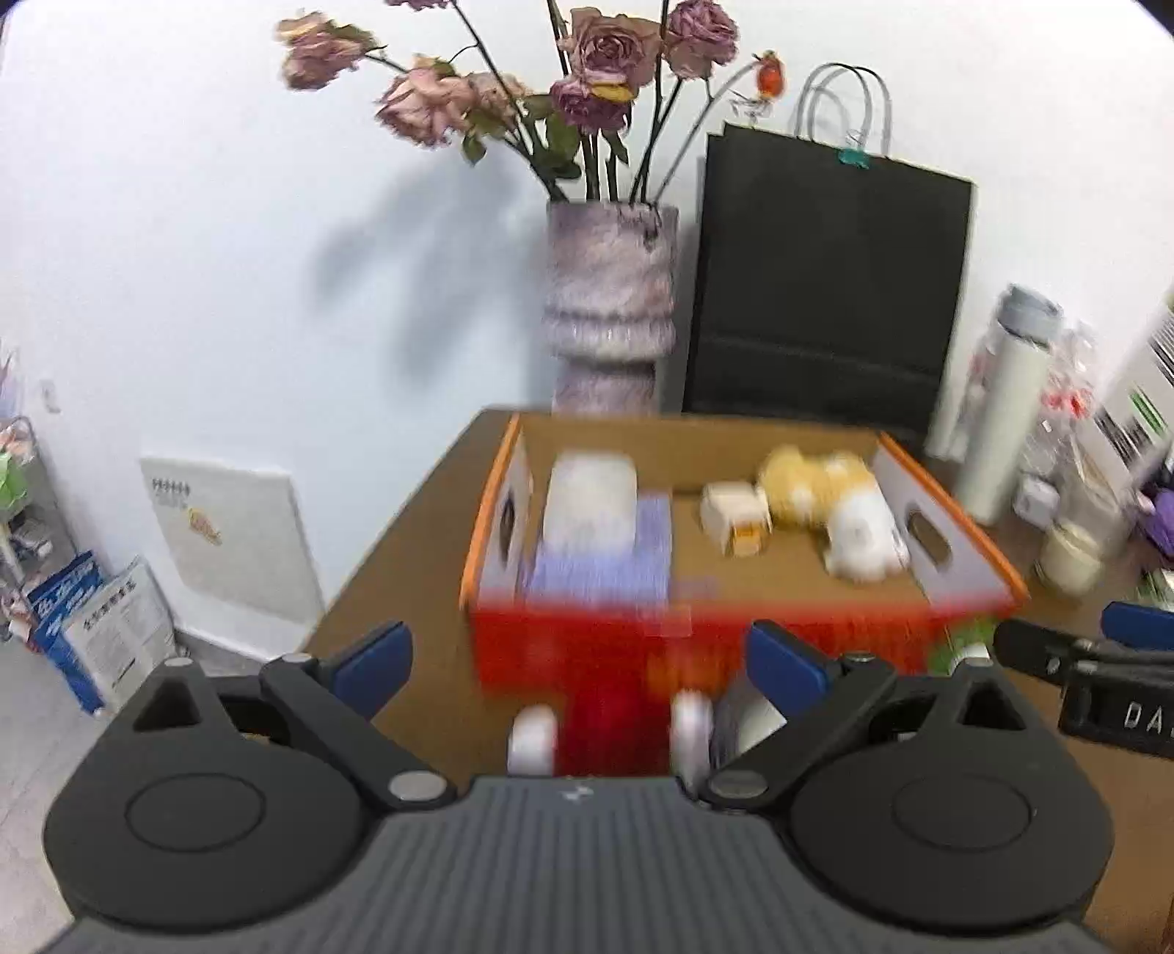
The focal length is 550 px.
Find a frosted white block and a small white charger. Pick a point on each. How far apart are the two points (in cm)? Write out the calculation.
Frosted white block: pixel (591, 500), depth ≈ 38.3 cm
Small white charger: pixel (734, 514), depth ≈ 38.3 cm
Difference across the image ≈ 10.3 cm
Depth difference = 38.3 - 38.3 = 0.0 cm
Distance = √(difference across the image² + depth difference²) = √(10.3² + 0.0²) = 10.3 cm
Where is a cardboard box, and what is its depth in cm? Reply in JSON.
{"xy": [946, 557], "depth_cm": 33.0}
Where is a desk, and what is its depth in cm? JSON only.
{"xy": [412, 557], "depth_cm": 38.1}
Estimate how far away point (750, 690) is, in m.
0.234
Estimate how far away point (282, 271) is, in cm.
61.3
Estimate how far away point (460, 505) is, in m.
0.444
